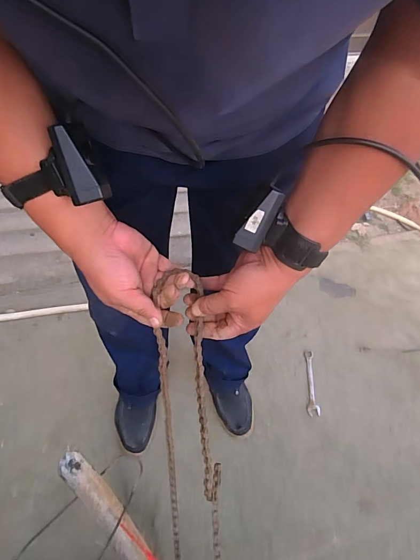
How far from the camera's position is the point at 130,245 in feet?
1.303

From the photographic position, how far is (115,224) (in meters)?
0.388

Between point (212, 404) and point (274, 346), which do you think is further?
point (274, 346)

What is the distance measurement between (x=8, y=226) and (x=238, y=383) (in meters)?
0.900

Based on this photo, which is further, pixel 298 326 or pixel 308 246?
pixel 298 326

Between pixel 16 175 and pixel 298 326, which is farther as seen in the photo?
pixel 298 326

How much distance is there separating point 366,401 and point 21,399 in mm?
931

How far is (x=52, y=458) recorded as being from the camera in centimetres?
84.6

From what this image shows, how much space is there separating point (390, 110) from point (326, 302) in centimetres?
95.1

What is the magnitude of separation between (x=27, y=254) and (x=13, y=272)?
7.6 cm

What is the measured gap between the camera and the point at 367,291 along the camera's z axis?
1229 millimetres

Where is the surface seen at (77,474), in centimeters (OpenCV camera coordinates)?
(-26.4, 38.7, 69.8)

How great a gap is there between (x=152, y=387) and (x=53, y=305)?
0.446 m

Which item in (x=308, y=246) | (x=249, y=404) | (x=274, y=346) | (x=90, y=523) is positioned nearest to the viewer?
(x=308, y=246)

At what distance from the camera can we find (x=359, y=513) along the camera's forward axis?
2.631 feet

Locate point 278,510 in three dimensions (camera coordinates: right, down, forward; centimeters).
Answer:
(15.7, 52.5, 80.3)

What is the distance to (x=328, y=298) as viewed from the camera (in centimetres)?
118.5

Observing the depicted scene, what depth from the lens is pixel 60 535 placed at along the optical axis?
2.503 ft

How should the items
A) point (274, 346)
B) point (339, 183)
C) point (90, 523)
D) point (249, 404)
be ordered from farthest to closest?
point (274, 346) > point (249, 404) > point (90, 523) > point (339, 183)

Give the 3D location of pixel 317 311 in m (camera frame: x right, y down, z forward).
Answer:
(0.350, 0.104, 1.150)

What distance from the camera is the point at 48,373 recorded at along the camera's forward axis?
0.971 m

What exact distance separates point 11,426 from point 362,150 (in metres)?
0.977

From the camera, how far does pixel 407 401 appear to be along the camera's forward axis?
0.977m
